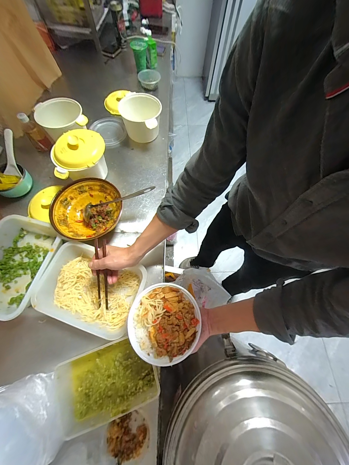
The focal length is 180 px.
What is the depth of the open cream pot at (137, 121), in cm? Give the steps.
Edges: (140, 92), (140, 143)
Physical size across the line of sight ≈ 21.7 cm
Apparent size = 143 - 92 = 51 px
Depth = focal length × physical size / apparent size = 180 × 21.7 / 51 = 76.6 cm
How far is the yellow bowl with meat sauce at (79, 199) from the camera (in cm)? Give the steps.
Edges: (49, 209), (122, 209)
Physical size across the line of sight ≈ 25.2 cm
Apparent size = 122 - 49 = 73 px
Depth = focal length × physical size / apparent size = 180 × 25.2 / 73 = 62.1 cm
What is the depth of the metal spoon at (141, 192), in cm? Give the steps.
Edges: (84, 221), (154, 186)
Physical size across the line of sight ≈ 25.8 cm
Apparent size = √((154 - 84)² + (221 - 186)²) = 78 px
Depth = focal length × physical size / apparent size = 180 × 25.8 / 78 = 59.5 cm
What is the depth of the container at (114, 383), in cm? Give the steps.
Edges: (59, 410), (157, 368)
Physical size across the line of sight ≈ 26.8 cm
Apparent size = √((157 - 59)² + (410 - 368)²) = 107 px
Depth = focal length × physical size / apparent size = 180 × 26.8 / 107 = 45.1 cm
